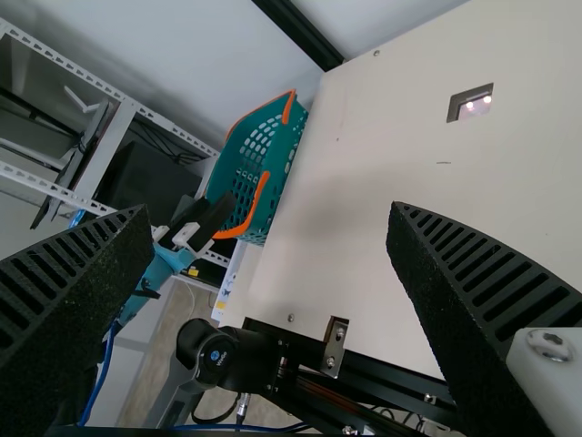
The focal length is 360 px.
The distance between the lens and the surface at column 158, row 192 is 51.9 inches.
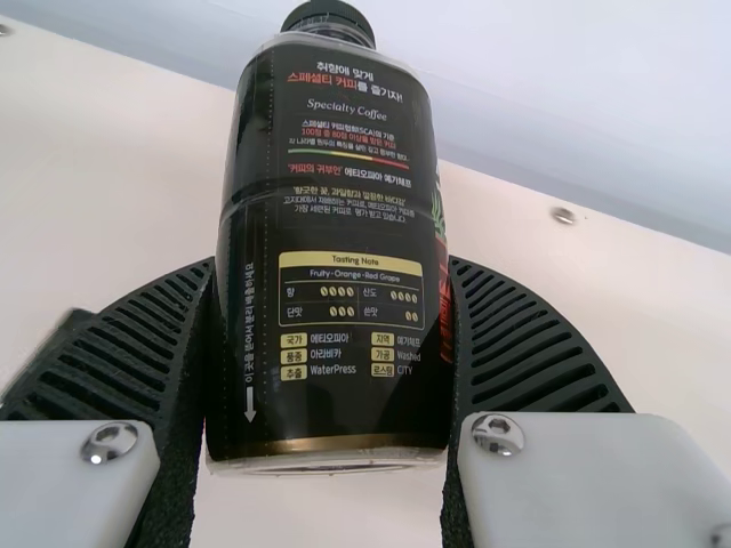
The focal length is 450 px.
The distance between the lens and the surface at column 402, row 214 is 4.0 inches.
